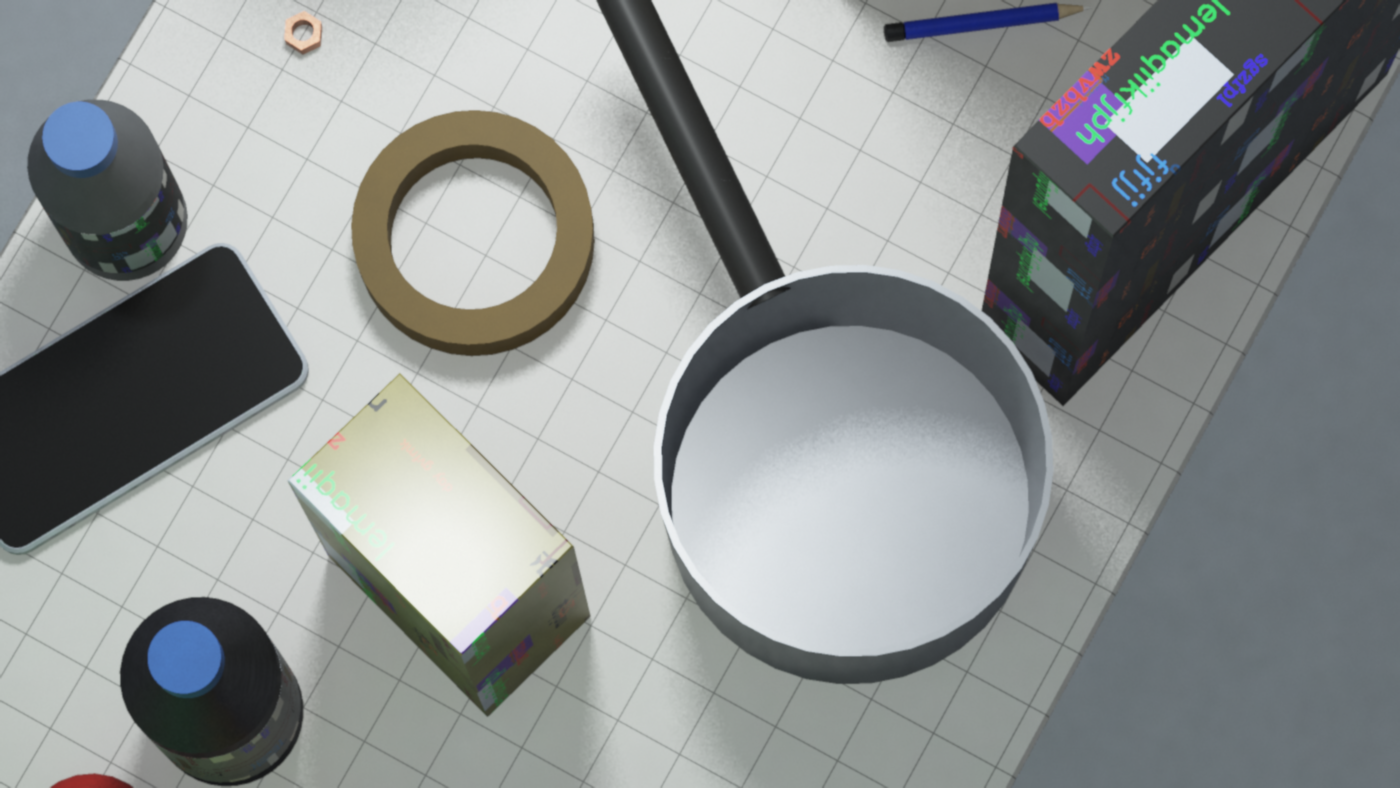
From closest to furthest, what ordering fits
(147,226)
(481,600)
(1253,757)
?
(481,600) → (147,226) → (1253,757)

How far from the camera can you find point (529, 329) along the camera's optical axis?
200.8cm

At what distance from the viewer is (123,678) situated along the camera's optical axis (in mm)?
1889

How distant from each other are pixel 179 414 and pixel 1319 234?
112.9cm

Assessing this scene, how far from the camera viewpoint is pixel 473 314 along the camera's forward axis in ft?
6.593

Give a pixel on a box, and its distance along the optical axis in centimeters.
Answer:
(443, 544), 183.4 centimeters

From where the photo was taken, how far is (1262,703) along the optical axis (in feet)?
9.445

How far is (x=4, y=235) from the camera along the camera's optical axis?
2958 mm

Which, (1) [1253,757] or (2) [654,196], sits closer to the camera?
(2) [654,196]

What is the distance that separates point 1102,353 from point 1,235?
116.4 centimetres

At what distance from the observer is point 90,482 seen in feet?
6.601

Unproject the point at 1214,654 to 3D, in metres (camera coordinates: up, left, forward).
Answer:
(-0.166, -0.329, 2.886)

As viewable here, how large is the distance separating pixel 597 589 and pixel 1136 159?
392 mm

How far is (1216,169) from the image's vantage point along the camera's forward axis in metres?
1.815

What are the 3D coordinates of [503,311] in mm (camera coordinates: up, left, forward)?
(37, 87, 2009)

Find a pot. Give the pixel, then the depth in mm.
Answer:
(835, 436), 2015 mm

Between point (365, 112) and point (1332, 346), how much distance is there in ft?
3.420

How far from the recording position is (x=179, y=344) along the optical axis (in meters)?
2.025

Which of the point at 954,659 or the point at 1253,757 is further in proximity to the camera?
the point at 1253,757
